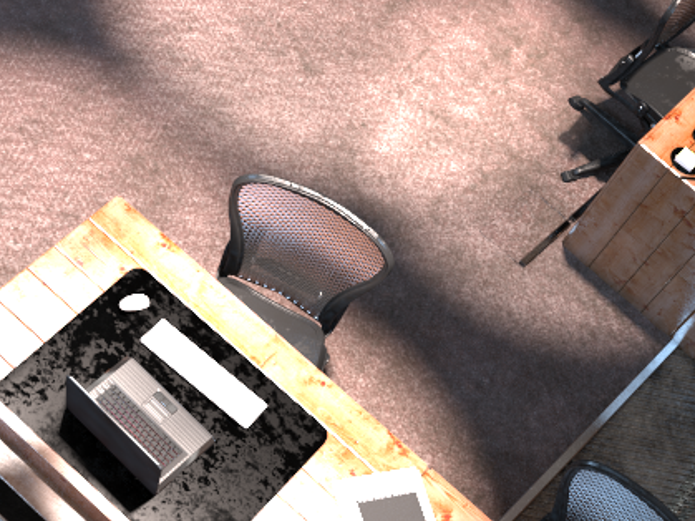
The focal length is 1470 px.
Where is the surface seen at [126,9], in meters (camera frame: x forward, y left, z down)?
(6.34, 0.96, -1.09)

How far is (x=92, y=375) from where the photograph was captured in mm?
4530

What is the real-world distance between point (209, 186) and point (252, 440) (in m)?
1.65

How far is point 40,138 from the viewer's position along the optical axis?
19.2 feet

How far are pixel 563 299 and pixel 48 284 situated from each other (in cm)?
240

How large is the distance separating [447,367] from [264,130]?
1.27 metres

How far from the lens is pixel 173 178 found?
5933mm

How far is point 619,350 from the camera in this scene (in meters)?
6.14

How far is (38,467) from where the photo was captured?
4307 millimetres

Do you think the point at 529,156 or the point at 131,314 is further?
the point at 529,156

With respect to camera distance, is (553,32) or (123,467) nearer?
(123,467)

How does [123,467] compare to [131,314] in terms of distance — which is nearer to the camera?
[123,467]

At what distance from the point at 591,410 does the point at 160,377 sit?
207 centimetres

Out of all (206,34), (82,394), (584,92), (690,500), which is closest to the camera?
(82,394)

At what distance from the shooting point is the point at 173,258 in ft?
15.9

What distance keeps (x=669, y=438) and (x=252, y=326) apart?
204 centimetres

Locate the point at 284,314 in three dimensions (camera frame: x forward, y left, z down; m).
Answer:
(5.22, 0.23, 0.19)

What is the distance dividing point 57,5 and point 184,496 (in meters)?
2.68

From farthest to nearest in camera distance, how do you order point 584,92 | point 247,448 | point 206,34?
point 584,92
point 206,34
point 247,448

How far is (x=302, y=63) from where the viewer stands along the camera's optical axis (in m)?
6.47

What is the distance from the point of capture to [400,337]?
19.2 feet

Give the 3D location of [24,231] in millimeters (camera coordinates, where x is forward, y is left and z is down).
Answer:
(5596, 1245, -112)

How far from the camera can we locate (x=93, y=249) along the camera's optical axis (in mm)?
4783
